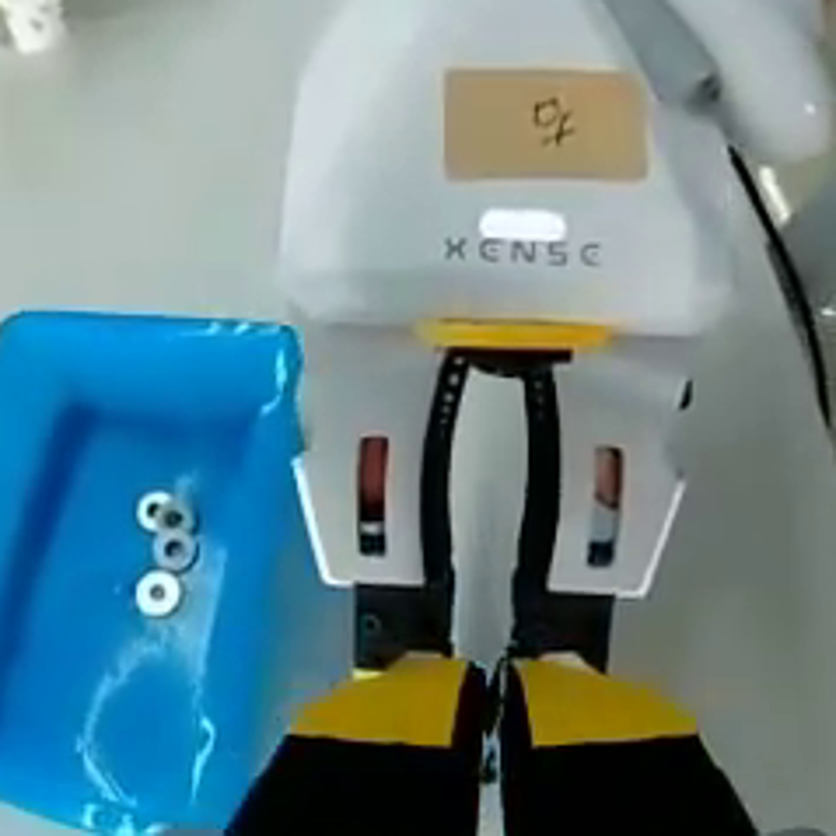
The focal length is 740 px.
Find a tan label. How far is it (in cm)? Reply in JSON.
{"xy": [515, 124], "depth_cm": 9.1}
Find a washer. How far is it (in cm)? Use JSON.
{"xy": [159, 589], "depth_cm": 22.3}
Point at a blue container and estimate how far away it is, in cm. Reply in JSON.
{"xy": [19, 676], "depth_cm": 19.4}
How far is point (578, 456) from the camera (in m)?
0.156
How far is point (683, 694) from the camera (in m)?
0.213
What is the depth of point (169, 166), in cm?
38.7
